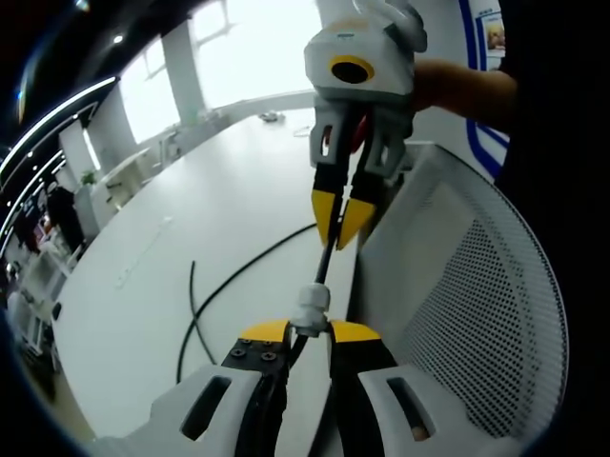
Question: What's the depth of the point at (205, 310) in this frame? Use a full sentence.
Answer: Judging by eye, the point at (205, 310) is 31.4 centimetres from the camera.

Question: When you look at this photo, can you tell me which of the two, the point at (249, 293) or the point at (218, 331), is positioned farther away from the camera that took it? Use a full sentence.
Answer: Comparing the point at (218, 331) and the point at (249, 293), the more distant object is the point at (249, 293).

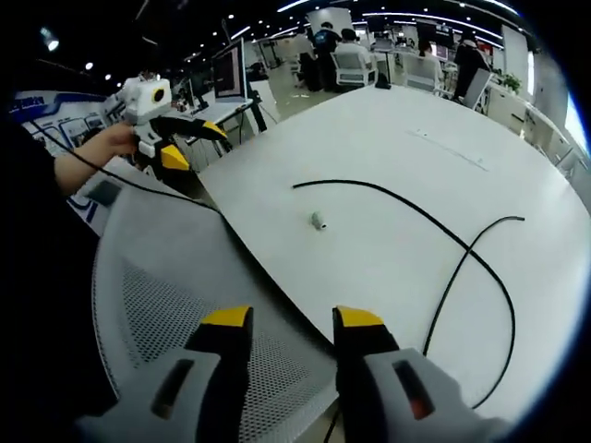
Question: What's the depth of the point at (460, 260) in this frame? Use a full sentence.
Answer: Judging by eye, the point at (460, 260) is 23.7 centimetres from the camera.

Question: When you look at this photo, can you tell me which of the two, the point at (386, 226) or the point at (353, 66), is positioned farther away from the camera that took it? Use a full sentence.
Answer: Comparing the point at (353, 66) and the point at (386, 226), the more distant object is the point at (353, 66).

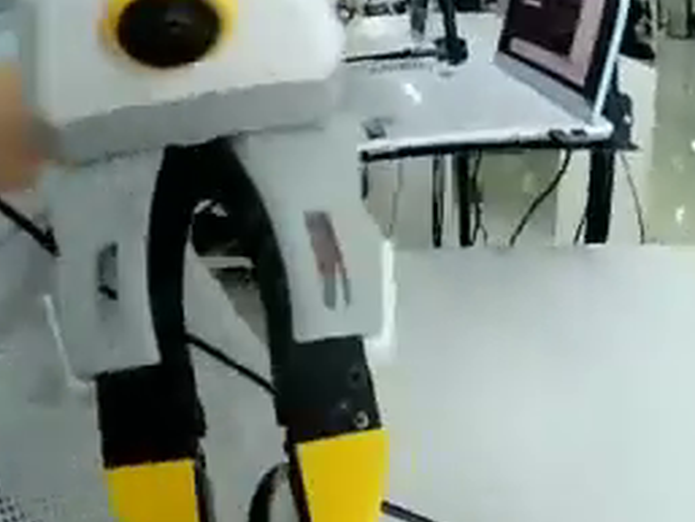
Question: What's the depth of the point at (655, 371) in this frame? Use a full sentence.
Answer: Judging by eye, the point at (655, 371) is 44.1 centimetres from the camera.

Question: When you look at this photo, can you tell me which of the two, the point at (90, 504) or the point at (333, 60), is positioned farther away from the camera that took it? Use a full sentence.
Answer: Comparing the point at (333, 60) and the point at (90, 504), the more distant object is the point at (90, 504).

